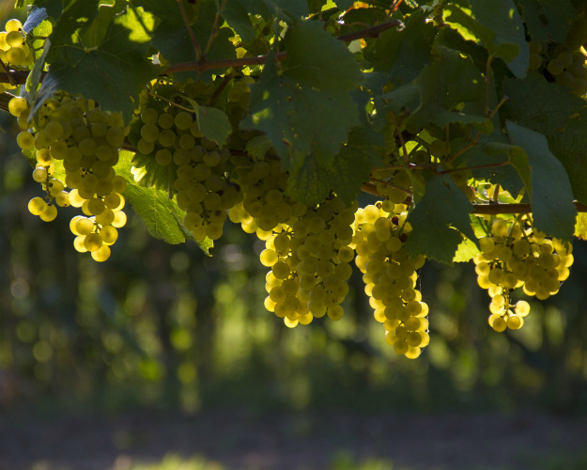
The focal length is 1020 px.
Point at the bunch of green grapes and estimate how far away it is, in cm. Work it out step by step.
Location: (80, 166)
Endpoints: (54, 99), (108, 257)
Span in pixels = √((108 − 54)² + (257 − 99)²) = 167 px
Actual span ≈ 14.7 cm
Depth = focal length × actual span / span in pixels = 1020 × 14.7 / 167 = 89.8 cm
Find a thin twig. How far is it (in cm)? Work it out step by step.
Location: (472, 167)
Endpoints: (436, 172), (508, 163)
Span in pixels = √((508 − 436)² + (172 − 163)²) = 73 px
Actual span ≈ 6.2 cm
Depth = focal length × actual span / span in pixels = 1020 × 6.2 / 73 = 86.6 cm
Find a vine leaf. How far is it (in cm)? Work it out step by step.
Location: (306, 97)
Endpoints: (293, 168), (319, 23)
Span in pixels = √((319 − 293)² + (168 − 23)²) = 147 px
Actual span ≈ 11.9 cm
Depth = focal length × actual span / span in pixels = 1020 × 11.9 / 147 = 82.6 cm
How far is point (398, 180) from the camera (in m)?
0.963
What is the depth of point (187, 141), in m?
0.925
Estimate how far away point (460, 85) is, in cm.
88.3
